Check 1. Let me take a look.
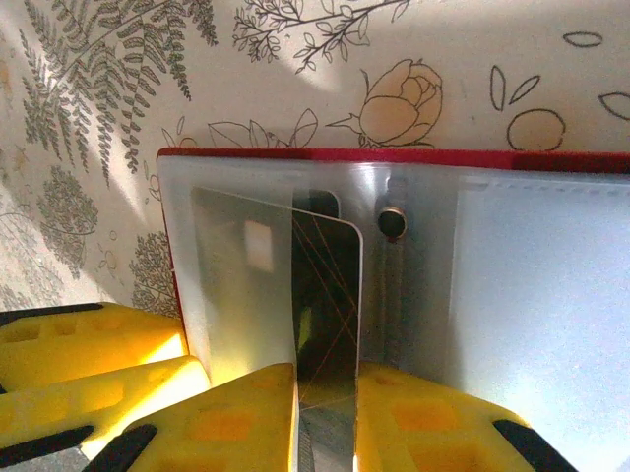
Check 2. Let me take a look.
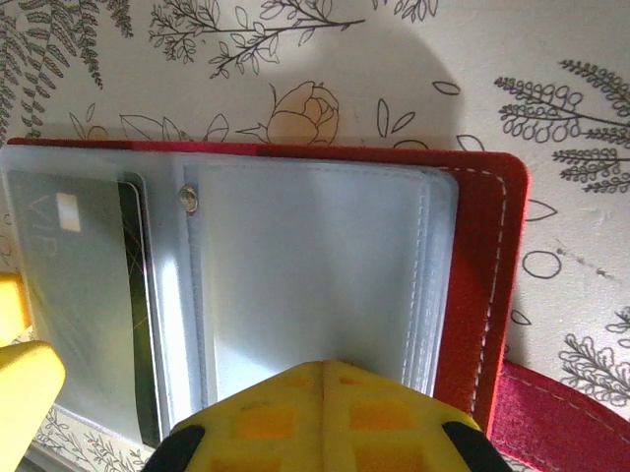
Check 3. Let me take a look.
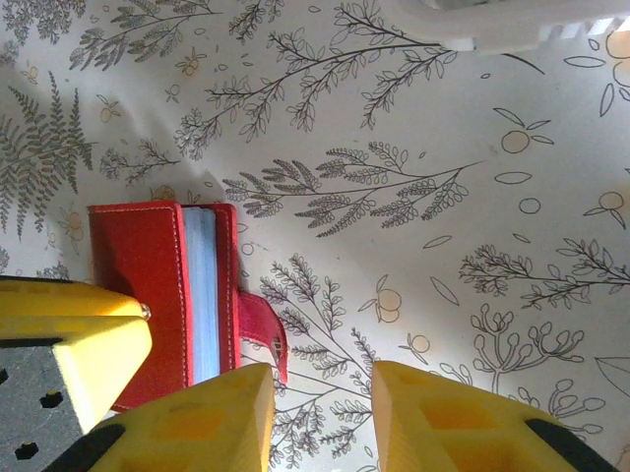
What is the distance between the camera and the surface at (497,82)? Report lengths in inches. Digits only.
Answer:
5.2
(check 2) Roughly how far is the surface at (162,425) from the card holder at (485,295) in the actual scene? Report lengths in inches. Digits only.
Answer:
4.0
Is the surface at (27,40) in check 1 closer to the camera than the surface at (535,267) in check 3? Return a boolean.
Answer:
False
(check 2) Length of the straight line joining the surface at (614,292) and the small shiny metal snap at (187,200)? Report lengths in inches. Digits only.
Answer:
3.7
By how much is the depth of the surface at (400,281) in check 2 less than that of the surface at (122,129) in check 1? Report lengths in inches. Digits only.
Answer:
2.6
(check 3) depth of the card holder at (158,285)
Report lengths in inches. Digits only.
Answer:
6.7
